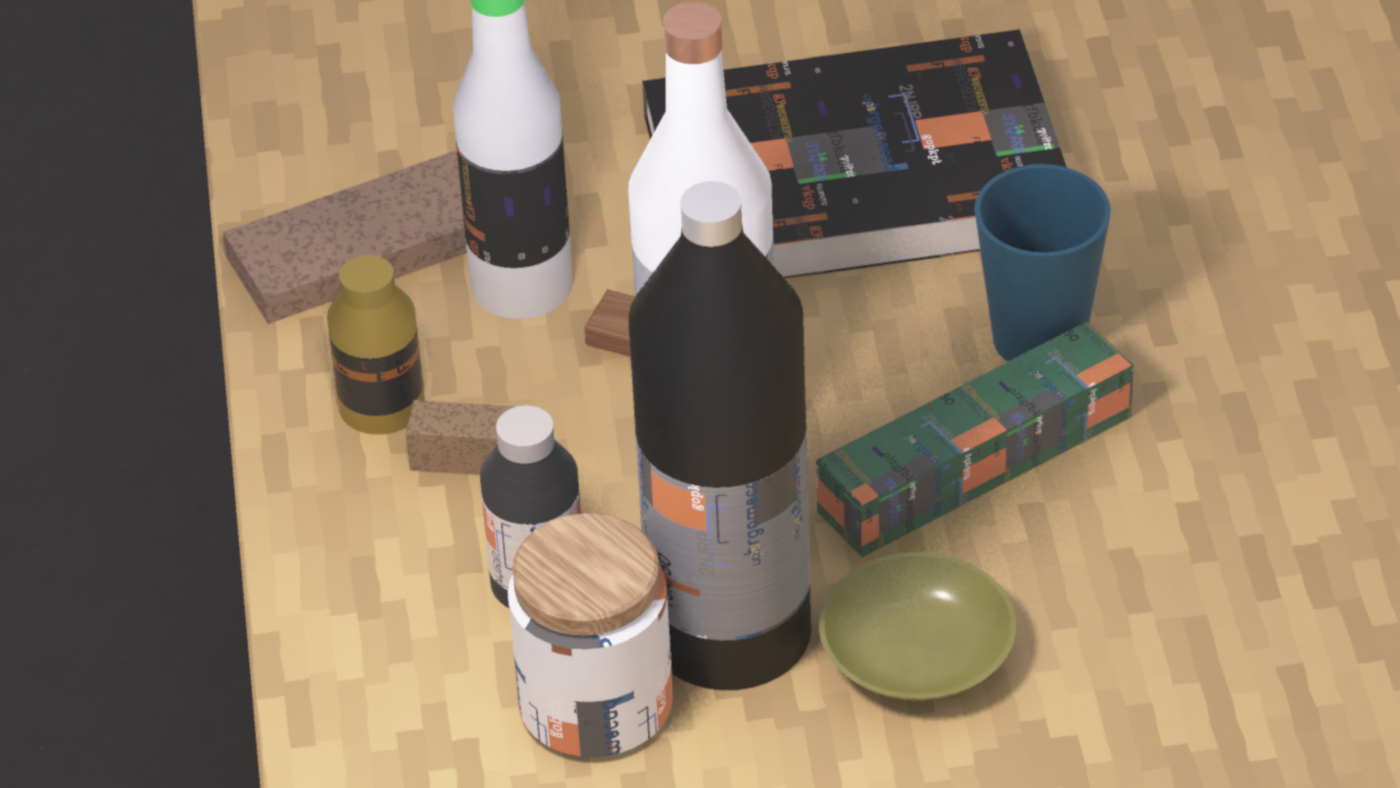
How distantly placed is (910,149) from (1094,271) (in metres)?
0.184

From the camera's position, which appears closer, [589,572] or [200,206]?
[589,572]

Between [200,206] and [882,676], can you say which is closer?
[882,676]

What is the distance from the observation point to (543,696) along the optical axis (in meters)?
2.342

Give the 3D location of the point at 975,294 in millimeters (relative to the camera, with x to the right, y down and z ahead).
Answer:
(159, -57, 2609)

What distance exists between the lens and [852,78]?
2703mm

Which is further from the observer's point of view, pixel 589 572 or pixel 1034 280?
pixel 1034 280

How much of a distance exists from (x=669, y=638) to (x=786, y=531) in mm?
101

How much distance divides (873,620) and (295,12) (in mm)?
627

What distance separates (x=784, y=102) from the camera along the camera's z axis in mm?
2689

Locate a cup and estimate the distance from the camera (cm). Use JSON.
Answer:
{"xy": [1040, 252], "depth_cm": 248.7}

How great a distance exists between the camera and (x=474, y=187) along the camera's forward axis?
100.23 inches

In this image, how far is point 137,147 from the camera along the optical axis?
3.717 meters

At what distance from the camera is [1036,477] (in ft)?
8.214

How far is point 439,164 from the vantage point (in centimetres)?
267.2

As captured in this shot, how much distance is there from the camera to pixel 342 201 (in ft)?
8.699

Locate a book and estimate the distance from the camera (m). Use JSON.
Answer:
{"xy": [885, 145], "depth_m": 2.659}

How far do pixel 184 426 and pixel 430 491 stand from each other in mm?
1005

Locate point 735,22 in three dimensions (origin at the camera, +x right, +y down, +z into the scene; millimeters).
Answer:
(22, -229, 2788)
